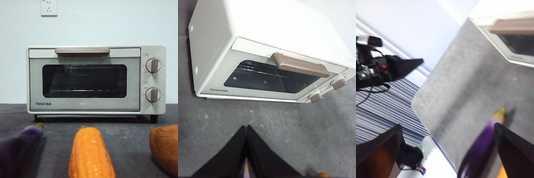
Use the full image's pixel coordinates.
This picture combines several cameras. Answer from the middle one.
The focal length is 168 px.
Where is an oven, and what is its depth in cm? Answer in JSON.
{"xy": [273, 48], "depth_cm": 26.4}
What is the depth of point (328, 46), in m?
0.366
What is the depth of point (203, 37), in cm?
33.3
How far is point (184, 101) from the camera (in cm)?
35.7
